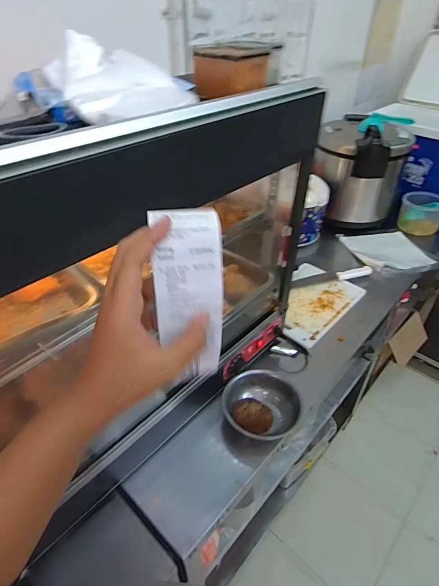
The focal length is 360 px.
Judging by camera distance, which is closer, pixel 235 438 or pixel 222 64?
pixel 222 64

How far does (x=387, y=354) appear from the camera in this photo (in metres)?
1.561

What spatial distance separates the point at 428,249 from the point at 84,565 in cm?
148.0

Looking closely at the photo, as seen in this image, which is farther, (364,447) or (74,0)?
(364,447)

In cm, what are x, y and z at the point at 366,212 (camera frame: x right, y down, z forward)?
(57.7, -31.4, 139.9)

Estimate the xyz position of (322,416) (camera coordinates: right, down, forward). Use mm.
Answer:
(330, 396, 1141)

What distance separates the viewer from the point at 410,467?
145.2 cm

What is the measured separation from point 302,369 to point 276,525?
67.2 centimetres

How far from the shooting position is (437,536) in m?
1.292

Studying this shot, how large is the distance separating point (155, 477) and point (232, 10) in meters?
1.167

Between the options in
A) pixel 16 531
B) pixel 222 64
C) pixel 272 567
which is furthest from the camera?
pixel 272 567

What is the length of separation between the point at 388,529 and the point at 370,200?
46.29 inches

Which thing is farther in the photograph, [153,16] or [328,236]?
[328,236]

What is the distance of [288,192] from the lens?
75.8 cm

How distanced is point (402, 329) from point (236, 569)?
3.638ft

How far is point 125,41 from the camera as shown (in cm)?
80.8

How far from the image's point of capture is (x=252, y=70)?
54.7cm

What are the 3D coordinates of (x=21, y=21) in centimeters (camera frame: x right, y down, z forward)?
(-38.4, -52.6, 69.2)

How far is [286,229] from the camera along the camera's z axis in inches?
30.41

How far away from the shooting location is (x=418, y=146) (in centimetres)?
137.9

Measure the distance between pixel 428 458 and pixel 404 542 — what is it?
36.6 cm

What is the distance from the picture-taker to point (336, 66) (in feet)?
4.794

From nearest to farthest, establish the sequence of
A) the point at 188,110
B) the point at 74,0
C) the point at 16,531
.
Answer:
the point at 16,531 < the point at 188,110 < the point at 74,0
